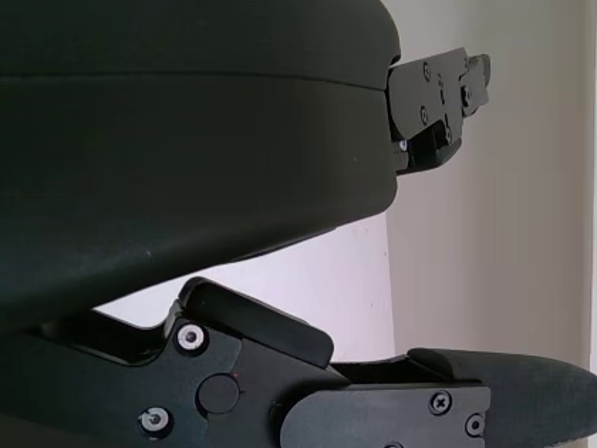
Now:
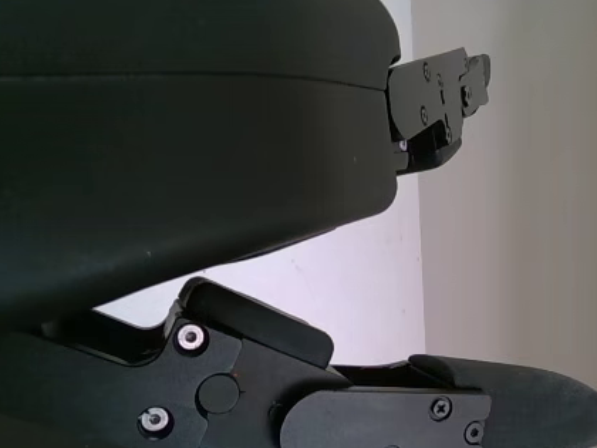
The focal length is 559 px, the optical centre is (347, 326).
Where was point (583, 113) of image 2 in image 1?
[545, 106]
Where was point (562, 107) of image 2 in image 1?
[525, 100]
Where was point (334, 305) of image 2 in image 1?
[301, 294]
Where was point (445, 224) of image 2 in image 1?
[413, 218]
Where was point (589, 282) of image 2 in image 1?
[555, 273]
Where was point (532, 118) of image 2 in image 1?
[496, 112]
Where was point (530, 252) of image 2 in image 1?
[497, 245]
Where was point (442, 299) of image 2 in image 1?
[411, 293]
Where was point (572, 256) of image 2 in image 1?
[537, 248]
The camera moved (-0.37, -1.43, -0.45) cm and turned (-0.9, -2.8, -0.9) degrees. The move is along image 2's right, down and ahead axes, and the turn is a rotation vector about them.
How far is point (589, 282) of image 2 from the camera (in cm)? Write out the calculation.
In image 1: (555, 273)
Lens distortion: small
With the camera's turn undone = (555, 273) rotated by (0.9, 2.8, 0.9) degrees = (588, 267)
Parallax in y = 267 - 282 = -15 px
Pixels from centre = 267 - 326 = -59 px
Depth = (focal length · move down - pixels from centre · move ahead) / parallax = (559 · (-1.43) - (-59) · (-0.45)) / (-15) = (-799.37 - 26.55) / (-15) = -825.92 / (-15) = 55.1 cm
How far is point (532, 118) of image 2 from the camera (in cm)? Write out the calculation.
In image 1: (496, 112)
Lens distortion: small
With the camera's turn undone = (496, 112) rotated by (0.9, 2.8, 0.9) degrees = (530, 101)
Parallax in y = 101 - 118 = -17 px
Pixels from centre = 101 - 326 = -225 px
Depth = (focal length · move down - pixels from centre · move ahead) / parallax = (559 · (-1.43) - (-225) · (-0.45)) / (-17) = (-799.37 - 101.25) / (-17) = -900.62 / (-17) = 53.0 cm
